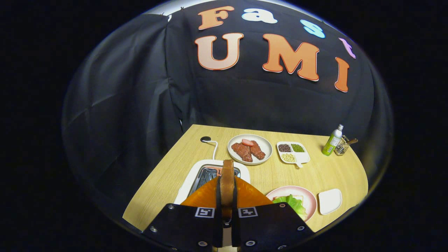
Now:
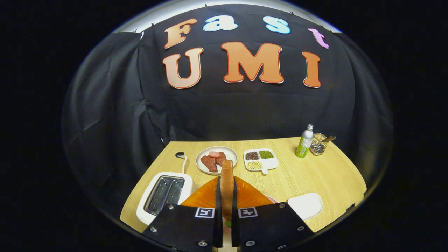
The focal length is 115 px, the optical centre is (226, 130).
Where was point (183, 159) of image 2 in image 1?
[211, 145]
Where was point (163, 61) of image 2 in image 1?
[196, 41]
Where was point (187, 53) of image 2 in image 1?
[224, 36]
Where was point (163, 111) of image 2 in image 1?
[186, 92]
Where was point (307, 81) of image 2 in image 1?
[337, 84]
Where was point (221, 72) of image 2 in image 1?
[259, 60]
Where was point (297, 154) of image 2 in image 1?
[323, 152]
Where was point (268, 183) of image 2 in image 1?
[302, 177]
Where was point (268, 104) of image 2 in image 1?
[301, 98]
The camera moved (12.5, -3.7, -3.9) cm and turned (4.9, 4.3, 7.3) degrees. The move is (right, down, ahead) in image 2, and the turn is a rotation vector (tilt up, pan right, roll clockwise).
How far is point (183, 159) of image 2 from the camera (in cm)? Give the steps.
Match in image 1: (211, 145)
Lens distortion: too large to triangulate
Depth ≈ 54.3 cm
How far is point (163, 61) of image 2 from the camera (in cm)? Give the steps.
Match in image 1: (196, 41)
Lens distortion: too large to triangulate
Depth ≈ 56.3 cm
